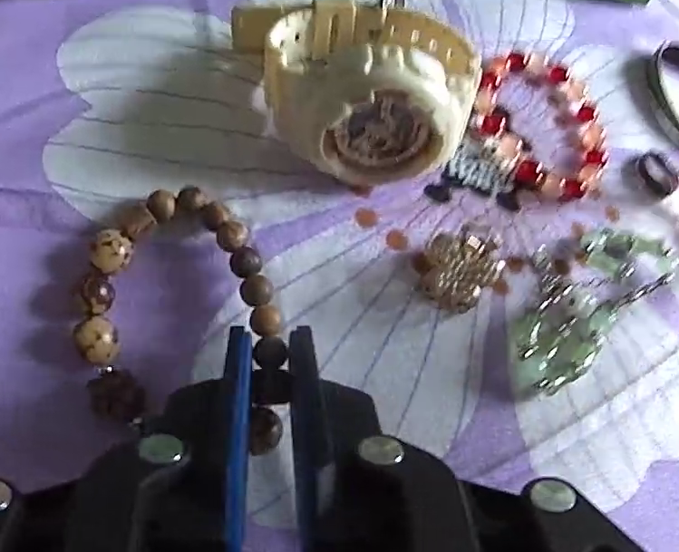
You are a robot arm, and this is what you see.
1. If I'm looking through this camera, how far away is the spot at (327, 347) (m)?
0.144 m
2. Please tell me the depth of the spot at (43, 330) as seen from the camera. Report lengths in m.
0.127 m
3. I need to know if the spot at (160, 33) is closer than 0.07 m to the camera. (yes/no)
no
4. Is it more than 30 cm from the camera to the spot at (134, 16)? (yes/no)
no
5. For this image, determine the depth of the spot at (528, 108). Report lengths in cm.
18.9 cm
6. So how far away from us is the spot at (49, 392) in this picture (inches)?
4.8 in
